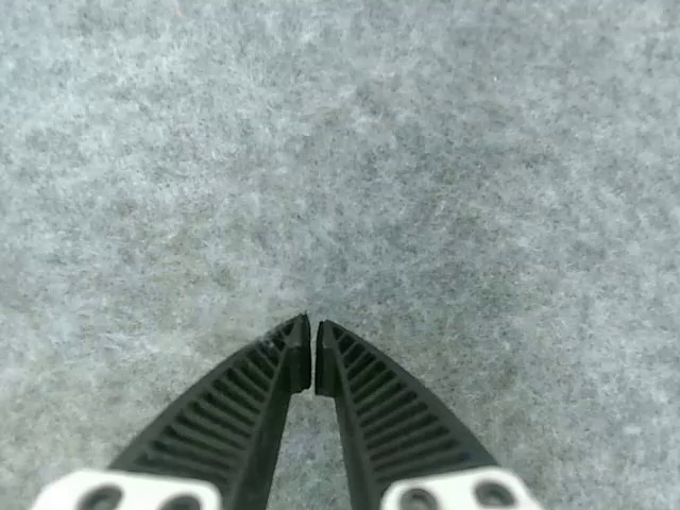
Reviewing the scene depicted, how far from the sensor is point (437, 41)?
6.10 inches

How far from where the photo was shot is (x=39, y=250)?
143mm

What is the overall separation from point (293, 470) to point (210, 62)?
4.97 inches

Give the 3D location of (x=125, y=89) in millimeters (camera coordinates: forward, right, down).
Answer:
(150, -70, -52)

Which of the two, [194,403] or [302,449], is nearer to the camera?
[194,403]

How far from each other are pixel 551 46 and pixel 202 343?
144 millimetres

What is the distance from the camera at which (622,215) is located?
149mm

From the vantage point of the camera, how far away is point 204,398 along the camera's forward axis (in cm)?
9.8

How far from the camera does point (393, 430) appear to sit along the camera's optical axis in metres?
0.090

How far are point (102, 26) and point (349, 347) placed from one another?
0.128 m

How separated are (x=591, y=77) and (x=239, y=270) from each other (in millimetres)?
128

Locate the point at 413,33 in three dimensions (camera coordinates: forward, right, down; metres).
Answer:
(0.155, 0.021, -0.072)

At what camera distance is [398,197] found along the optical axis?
5.81 inches

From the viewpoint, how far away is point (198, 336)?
0.140m

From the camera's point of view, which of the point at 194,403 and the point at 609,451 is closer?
the point at 194,403

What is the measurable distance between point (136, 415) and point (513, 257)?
0.393 feet

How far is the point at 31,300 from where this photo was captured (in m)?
0.141

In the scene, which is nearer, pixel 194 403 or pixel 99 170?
pixel 194 403

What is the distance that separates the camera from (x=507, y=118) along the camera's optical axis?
0.499 ft

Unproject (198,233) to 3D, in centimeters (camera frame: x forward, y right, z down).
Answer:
(14.5, -4.6, -0.7)

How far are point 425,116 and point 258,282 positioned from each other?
7.3cm
